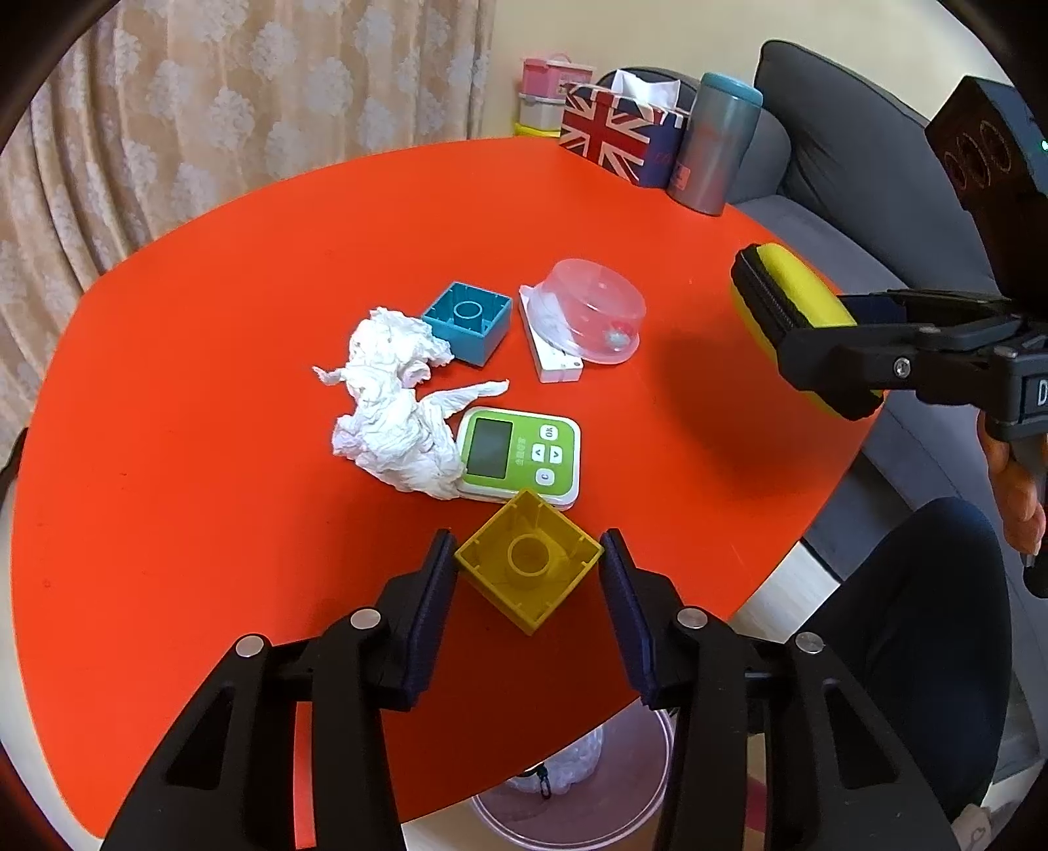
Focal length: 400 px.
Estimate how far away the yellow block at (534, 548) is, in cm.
11.7
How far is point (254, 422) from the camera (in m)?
0.151
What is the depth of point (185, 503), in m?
0.125
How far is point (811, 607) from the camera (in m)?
0.589
